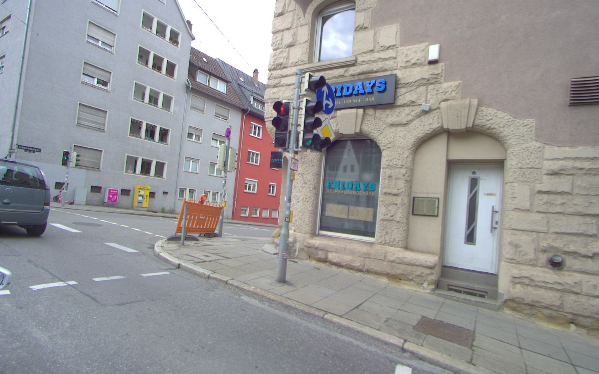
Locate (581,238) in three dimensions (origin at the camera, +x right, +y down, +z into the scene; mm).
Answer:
(4311, 637, 4738)

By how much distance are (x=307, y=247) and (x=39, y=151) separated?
18.4m

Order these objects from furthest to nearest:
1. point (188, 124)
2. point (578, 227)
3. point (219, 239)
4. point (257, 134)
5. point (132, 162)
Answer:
point (257, 134) > point (188, 124) > point (132, 162) > point (219, 239) > point (578, 227)

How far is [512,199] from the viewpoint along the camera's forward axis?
5291mm

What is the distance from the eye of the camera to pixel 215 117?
29595mm

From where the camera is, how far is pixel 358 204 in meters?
7.09

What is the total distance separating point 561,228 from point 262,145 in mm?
31383

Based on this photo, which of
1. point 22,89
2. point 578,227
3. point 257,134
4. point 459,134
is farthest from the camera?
point 257,134

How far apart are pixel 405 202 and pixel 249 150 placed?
93.0 ft

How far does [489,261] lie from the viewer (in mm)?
5869

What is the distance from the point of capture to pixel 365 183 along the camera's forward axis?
22.8 ft

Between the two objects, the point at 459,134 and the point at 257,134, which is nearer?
the point at 459,134

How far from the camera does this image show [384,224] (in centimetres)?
633

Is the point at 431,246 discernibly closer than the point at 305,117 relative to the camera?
No

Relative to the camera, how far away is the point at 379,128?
21.5ft

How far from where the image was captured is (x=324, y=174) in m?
7.45

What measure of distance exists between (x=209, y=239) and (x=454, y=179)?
6971 millimetres

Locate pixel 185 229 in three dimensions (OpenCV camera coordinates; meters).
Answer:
(-2.85, 0.81, 7.62)

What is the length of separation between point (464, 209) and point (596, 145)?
2159mm

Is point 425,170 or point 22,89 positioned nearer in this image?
point 425,170

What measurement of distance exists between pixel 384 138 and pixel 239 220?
27390 millimetres

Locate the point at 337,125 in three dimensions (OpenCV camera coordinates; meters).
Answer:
(0.84, -1.54, 7.03)

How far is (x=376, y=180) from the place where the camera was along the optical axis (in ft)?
22.5
